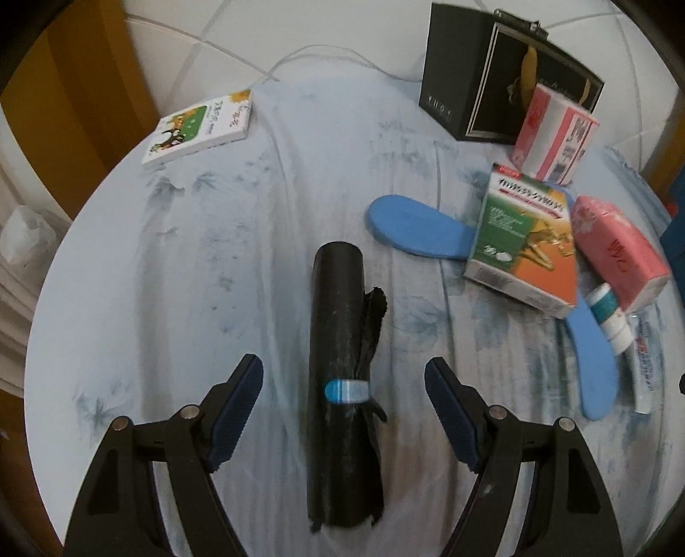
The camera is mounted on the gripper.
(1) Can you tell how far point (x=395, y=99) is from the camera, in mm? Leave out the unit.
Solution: 319
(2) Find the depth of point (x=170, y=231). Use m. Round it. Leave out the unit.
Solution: 0.20
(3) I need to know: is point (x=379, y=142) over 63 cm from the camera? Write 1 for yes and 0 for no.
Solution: 0
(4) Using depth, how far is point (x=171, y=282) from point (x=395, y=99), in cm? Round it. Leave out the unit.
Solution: 38
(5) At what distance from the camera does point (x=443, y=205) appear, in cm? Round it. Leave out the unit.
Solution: 21
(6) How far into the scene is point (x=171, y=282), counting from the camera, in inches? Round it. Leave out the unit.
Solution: 7
